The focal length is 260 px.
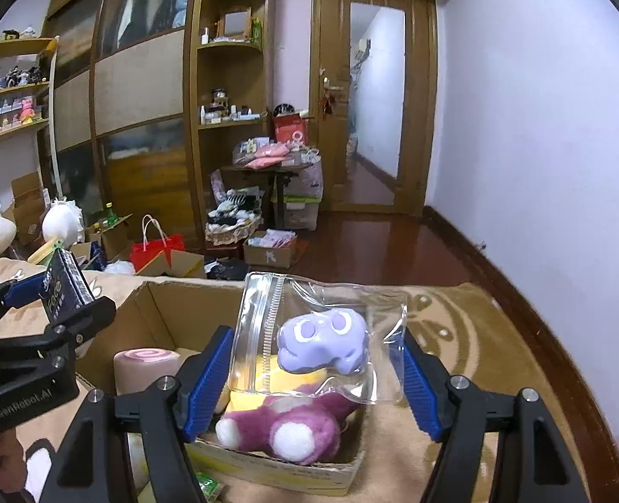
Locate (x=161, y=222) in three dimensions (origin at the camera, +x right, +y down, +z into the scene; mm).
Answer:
(-882, -180, 1397)

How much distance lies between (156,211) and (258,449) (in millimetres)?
1575

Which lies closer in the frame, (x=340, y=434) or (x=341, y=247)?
(x=340, y=434)

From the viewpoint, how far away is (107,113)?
1010 mm

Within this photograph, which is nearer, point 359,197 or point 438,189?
point 438,189

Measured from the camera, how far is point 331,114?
1635mm

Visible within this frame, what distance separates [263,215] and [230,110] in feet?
2.163

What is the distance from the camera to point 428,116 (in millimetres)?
1615

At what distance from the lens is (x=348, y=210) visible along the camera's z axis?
203.9 centimetres

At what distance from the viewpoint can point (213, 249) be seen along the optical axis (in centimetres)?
127.5

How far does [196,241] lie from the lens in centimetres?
141.1

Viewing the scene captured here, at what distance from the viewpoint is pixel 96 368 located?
0.558ft

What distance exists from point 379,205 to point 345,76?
3.331 ft

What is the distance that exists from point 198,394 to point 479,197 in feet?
5.342

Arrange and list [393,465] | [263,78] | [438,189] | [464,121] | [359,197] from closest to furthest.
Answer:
1. [393,465]
2. [263,78]
3. [464,121]
4. [438,189]
5. [359,197]

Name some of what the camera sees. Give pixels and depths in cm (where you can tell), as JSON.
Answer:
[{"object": "box", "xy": [164, 302], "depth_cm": 26.6}, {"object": "clear zip bag", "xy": [313, 319]}]

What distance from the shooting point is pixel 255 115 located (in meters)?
1.281

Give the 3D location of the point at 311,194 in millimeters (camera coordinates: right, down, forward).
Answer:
(13, -328, 1500)
